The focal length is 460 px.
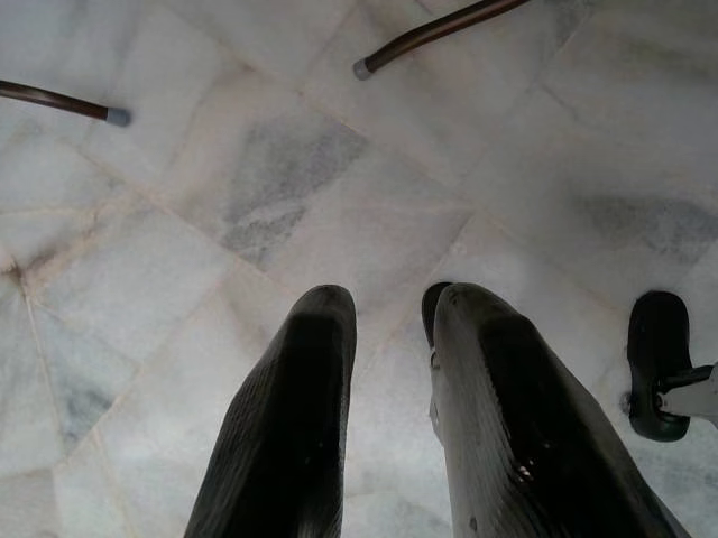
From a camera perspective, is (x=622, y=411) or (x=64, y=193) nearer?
(x=622, y=411)

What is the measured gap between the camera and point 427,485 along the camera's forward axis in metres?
0.638

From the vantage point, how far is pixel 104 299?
70.7 cm

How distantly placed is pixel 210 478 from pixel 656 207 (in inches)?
27.92

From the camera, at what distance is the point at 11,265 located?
728 millimetres

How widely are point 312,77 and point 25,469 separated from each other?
0.759 meters

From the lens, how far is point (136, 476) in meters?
0.695

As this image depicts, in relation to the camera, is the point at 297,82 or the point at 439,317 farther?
the point at 297,82

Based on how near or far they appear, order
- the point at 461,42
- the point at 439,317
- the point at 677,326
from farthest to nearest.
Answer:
the point at 461,42 → the point at 677,326 → the point at 439,317

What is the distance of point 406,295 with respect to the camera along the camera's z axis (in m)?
0.652

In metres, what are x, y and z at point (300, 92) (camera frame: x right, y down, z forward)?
(-0.094, -0.263, 0.681)

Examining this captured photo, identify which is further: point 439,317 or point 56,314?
point 56,314

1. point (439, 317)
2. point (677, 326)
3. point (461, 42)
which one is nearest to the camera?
point (439, 317)

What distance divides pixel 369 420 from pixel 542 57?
1.894ft

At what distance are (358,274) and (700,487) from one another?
538mm

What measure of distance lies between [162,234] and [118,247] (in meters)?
0.075

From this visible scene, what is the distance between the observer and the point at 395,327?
652mm

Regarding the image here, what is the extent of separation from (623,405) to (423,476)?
29.0 cm

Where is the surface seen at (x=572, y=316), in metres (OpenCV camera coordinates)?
(0.289, 0.067, 0.626)

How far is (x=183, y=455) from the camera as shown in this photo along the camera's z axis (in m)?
0.687

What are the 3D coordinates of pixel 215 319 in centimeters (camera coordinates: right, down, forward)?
(-22.1, 7.9, 68.5)

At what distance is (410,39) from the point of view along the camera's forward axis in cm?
58.3

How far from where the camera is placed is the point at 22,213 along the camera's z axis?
0.729 m
